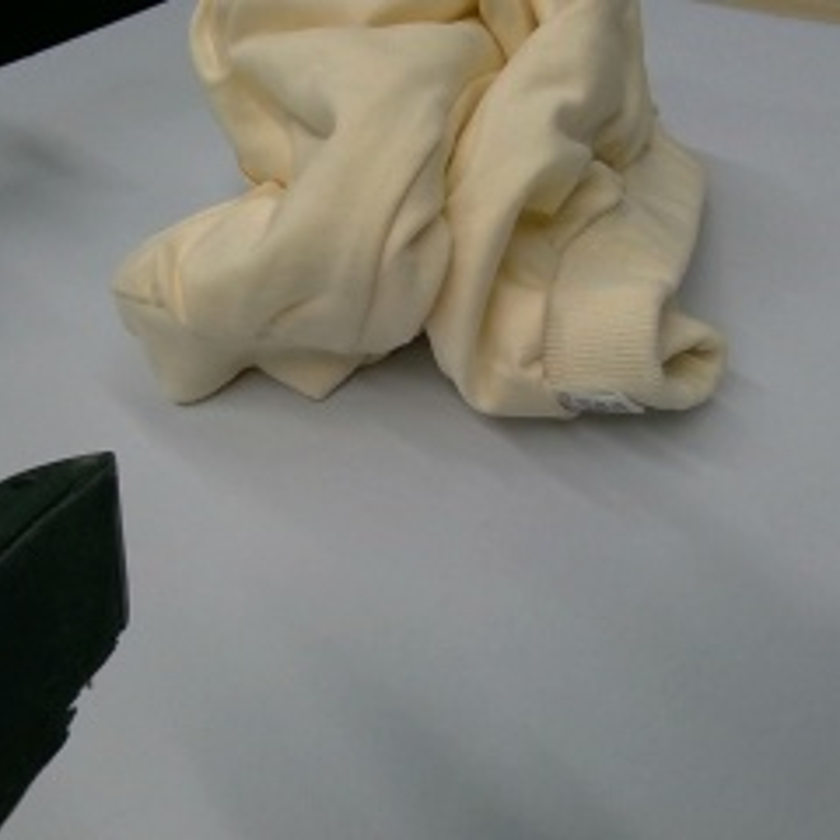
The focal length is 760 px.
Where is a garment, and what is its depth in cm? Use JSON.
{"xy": [467, 208], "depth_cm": 18.3}
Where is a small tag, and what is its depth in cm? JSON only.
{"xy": [607, 400], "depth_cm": 18.9}
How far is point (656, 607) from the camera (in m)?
0.17
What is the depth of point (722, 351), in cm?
19.9
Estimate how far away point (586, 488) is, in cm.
19.5
